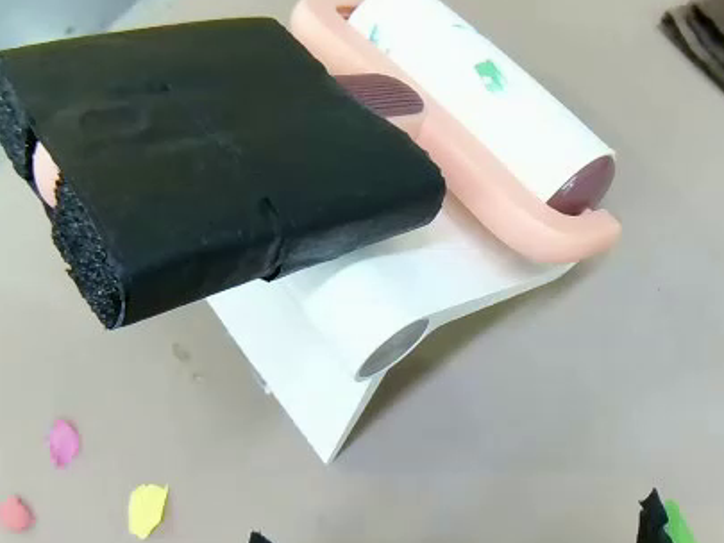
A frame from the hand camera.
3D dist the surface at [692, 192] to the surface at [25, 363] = 31.1 centimeters
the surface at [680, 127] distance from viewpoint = 24.2 centimeters
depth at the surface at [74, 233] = 10.9 centimeters
